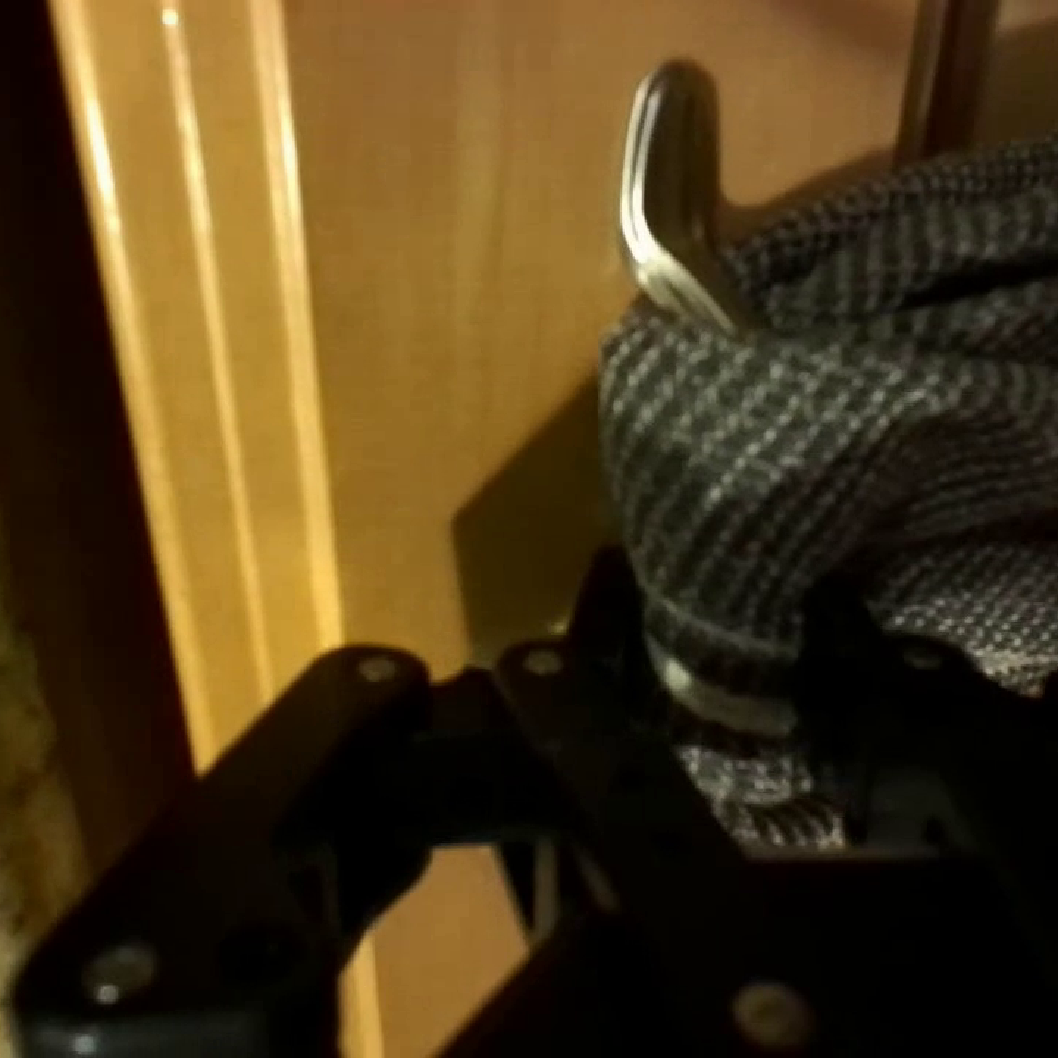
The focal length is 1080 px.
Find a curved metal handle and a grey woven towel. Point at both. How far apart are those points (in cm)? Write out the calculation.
Curved metal handle: at (670, 177), depth ~ 14.1 cm
Grey woven towel: at (782, 441), depth ~ 13.4 cm
Offset across the image ~ 3.7 cm
Depth offset = 14.1 - 13.4 = 0.7 cm
Straight-line distance = sqrt(offset across the image**2 + depth offset**2) = sqrt(3.7**2 + 0.7**2) = 3.8 cm
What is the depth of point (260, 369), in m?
0.13
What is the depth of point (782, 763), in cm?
14.7
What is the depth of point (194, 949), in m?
0.08
